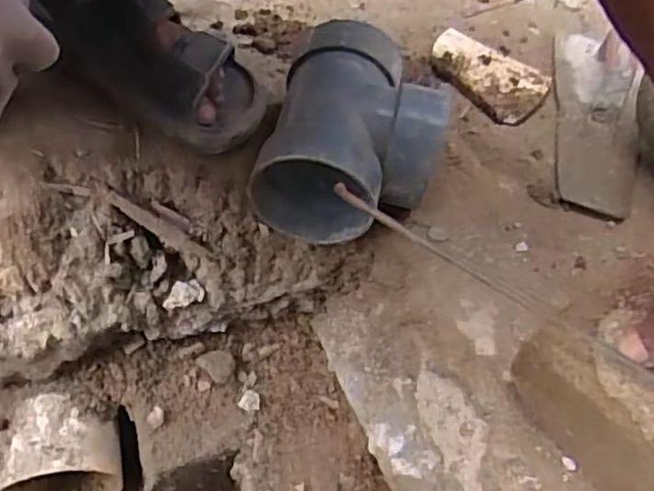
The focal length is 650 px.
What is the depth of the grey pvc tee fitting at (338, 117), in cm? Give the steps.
Edges: (382, 30), (305, 241)
Real size: about 17.6 cm
Size in the image = sqrt((382 - 305)^2 + (241 - 30)^2) = 225 px
Depth = focal length * real size / size in the image = 650 * 17.6 / 225 = 50.8 cm
